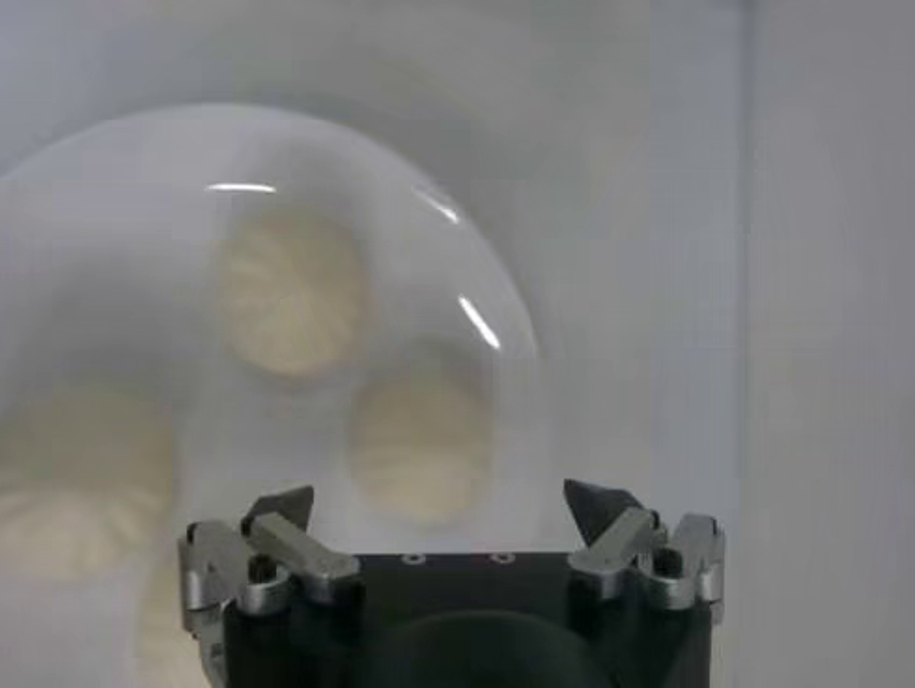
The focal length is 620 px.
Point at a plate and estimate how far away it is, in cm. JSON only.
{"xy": [40, 283], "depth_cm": 26.8}
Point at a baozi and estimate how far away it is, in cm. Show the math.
Position in the image: (294, 290)
Edges: (292, 208), (292, 374)
Size in the image = 374 - 208 = 166 px
Real size ~ 8.5 cm
Depth = focal length * real size / size in the image = 620 * 8.5 / 166 = 31.7 cm
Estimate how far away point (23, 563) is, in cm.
26.2
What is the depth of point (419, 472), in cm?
33.9
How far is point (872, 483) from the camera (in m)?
0.380
